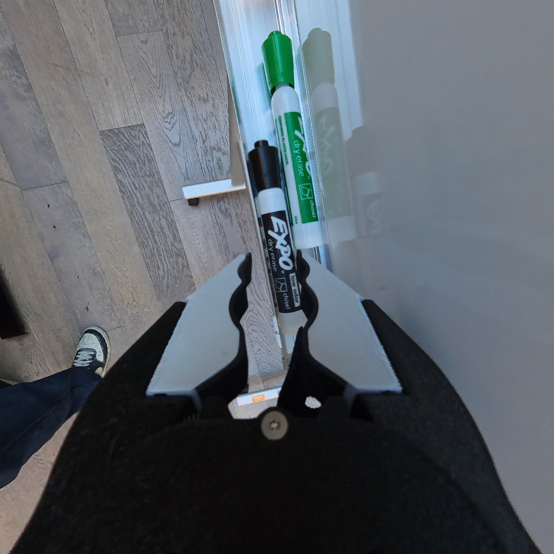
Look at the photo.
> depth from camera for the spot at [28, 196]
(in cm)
87.8cm
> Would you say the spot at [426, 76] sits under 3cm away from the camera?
nope
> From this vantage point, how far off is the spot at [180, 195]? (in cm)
96.7cm
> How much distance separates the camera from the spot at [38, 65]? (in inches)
32.7in
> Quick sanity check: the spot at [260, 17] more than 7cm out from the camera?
yep
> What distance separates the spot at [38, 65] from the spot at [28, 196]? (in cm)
46.2cm
